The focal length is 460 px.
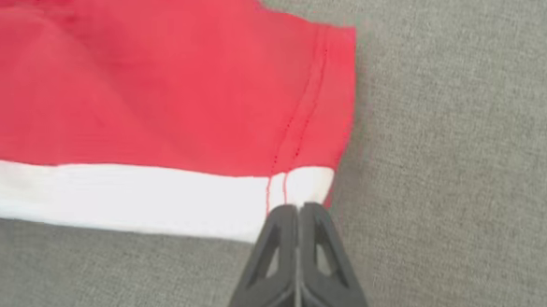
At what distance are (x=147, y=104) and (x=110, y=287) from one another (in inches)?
3.40

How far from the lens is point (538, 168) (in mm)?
191

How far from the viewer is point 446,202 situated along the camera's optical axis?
0.193 m

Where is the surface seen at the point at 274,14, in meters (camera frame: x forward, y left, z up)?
(0.248, -0.001, 0.072)

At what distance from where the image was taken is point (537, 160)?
0.632ft

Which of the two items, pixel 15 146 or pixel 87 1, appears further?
pixel 87 1

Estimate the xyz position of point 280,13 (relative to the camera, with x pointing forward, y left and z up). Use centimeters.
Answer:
(25.0, -0.4, 7.3)

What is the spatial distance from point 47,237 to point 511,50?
245 millimetres

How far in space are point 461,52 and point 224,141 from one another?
0.409 feet

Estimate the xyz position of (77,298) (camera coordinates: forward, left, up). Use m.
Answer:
(0.212, 0.090, -0.067)

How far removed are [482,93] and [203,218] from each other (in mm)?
141

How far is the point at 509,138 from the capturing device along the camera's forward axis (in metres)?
0.200

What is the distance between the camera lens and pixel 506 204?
0.187 metres

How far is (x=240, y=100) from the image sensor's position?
21.1 cm

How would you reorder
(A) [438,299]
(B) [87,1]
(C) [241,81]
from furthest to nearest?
1. (B) [87,1]
2. (C) [241,81]
3. (A) [438,299]

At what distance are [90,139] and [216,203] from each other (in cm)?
7.2

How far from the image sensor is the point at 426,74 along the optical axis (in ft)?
0.730

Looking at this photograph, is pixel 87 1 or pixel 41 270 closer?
pixel 41 270

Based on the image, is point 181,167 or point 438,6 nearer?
point 181,167

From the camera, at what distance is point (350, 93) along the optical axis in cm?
20.5

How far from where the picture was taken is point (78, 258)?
8.65 inches

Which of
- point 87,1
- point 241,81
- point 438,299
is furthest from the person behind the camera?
point 87,1
